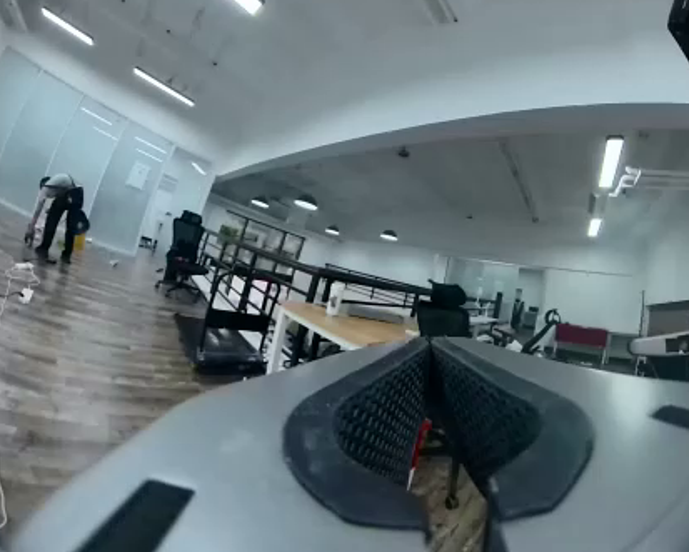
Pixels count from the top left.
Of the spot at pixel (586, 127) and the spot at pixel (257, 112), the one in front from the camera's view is the spot at pixel (586, 127).
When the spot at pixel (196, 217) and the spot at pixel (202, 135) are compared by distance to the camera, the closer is the spot at pixel (196, 217).
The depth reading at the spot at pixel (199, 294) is three hundred seventy-eight centimetres.
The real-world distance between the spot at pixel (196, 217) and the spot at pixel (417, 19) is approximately three hundred eighty-eight centimetres.
